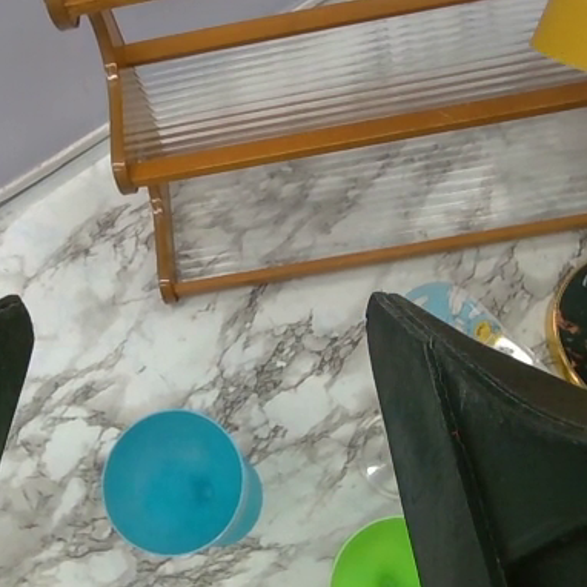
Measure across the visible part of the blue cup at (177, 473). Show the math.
Actual size ≈ 8.0 cm
Endpoints: (164, 412), (195, 550)
Size in the image = √((195 − 164)² + (550 − 412)²) = 141 px
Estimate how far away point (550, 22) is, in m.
0.301
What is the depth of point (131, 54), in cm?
52.0
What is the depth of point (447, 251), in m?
0.562
